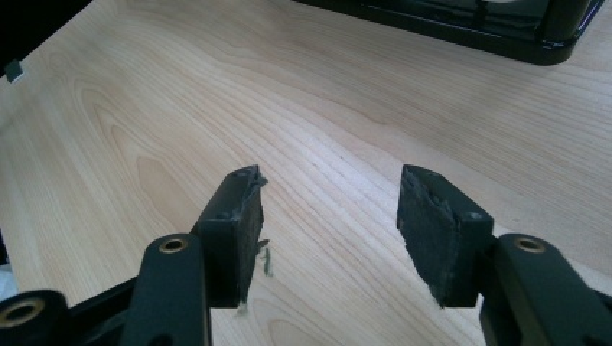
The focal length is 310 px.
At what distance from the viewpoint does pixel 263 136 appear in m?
0.222

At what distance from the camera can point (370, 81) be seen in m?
0.215

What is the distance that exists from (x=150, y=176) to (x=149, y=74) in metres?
0.123

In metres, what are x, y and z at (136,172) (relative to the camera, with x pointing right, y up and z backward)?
(-0.132, 0.001, -0.246)

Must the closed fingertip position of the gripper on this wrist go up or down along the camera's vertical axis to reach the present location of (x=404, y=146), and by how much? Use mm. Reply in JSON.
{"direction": "up", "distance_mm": 24}

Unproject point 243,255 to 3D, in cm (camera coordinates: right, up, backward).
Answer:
(-1.5, -2.0, -7.8)

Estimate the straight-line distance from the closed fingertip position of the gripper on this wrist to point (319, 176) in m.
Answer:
0.081

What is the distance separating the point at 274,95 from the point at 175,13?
0.652 feet

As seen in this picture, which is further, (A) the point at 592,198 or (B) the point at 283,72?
(B) the point at 283,72

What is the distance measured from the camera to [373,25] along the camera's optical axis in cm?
23.9

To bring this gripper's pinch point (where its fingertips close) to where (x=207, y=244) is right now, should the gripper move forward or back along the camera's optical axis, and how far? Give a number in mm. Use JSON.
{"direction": "back", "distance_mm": 40}

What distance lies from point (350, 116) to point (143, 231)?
162 mm

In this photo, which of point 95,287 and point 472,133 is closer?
point 472,133

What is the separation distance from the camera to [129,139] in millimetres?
267

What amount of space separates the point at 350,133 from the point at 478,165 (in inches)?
2.96

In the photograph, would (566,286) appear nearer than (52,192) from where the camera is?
Yes

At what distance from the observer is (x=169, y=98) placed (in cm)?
27.5

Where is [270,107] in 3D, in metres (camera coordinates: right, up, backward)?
(-0.025, 0.049, -0.232)

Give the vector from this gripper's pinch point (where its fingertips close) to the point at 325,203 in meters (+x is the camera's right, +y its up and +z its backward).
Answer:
(0.003, -0.009, -0.071)

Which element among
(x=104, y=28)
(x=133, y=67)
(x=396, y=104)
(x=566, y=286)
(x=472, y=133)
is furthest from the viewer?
(x=104, y=28)

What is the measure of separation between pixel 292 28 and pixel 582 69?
201mm

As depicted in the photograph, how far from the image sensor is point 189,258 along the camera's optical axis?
6.7 cm

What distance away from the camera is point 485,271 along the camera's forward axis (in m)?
0.070

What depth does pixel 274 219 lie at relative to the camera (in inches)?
7.43

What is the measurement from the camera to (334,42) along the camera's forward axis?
0.243m

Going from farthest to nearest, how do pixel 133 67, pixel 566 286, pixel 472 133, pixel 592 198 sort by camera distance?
pixel 133 67 > pixel 472 133 > pixel 592 198 > pixel 566 286

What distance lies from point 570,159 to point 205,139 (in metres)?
0.224
